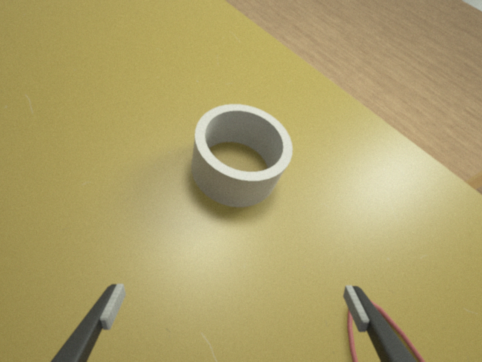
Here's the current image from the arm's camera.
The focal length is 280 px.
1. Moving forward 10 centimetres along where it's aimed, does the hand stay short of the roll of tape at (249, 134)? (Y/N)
Y
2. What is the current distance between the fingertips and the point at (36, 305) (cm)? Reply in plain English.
The separation between the fingertips and the point at (36, 305) measures 18.2 centimetres.
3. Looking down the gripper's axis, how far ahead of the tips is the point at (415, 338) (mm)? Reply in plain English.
Counting only the direction the gripper points, the point at (415, 338) is ahead of the jaw tips by 90 millimetres.
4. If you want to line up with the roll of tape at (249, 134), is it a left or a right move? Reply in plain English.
Aligning the TCP with the roll of tape at (249, 134) requires a shift to the right.
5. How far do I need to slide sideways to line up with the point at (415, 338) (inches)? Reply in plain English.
The horizontal offset in the image from the tool tip to the point at (415, 338) is 6.1 inches right.
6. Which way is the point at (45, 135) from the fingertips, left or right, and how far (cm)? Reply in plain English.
Measured sideways from the fingers, the position of the point at (45, 135) is 19.0 centimetres left.
